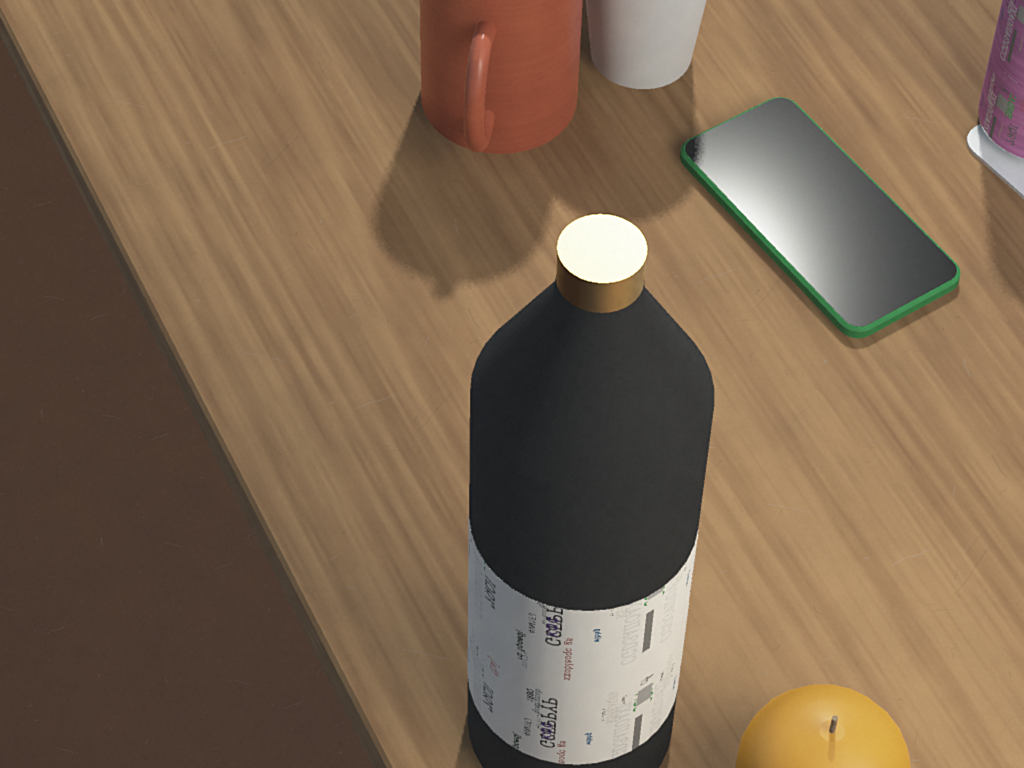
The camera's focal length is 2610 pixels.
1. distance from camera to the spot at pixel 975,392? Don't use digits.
one hundred twenty-four centimetres
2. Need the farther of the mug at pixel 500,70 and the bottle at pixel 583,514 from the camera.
the mug
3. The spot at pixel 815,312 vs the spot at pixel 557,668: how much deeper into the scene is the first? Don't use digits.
twenty-six centimetres
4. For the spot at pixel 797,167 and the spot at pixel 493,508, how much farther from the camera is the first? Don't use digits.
thirty-six centimetres
